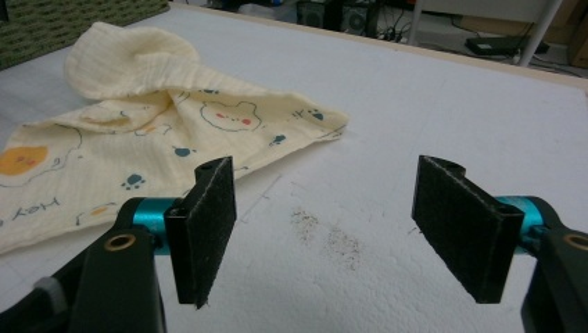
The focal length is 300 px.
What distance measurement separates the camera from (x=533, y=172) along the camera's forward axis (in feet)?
0.712

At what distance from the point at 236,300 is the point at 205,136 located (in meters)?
0.135

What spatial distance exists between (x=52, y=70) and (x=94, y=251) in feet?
1.373

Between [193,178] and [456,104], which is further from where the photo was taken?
[456,104]

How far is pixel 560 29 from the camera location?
5.833 feet

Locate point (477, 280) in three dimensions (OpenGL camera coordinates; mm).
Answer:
(45, -28, -73)

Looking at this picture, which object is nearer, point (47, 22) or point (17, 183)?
point (17, 183)

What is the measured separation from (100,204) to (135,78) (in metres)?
0.141

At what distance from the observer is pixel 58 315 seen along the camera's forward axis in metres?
0.052

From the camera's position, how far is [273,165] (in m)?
0.230

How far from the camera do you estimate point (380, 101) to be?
0.291m

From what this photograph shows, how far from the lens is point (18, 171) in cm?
23.2

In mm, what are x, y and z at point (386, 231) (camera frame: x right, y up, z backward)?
(57, -40, -184)

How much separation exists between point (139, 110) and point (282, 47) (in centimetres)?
20.7

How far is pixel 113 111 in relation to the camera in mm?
261

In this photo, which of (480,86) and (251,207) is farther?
(480,86)

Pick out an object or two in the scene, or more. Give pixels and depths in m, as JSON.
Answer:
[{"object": "cloth", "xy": [137, 131], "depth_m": 0.250}]

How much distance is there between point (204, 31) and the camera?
0.450 meters
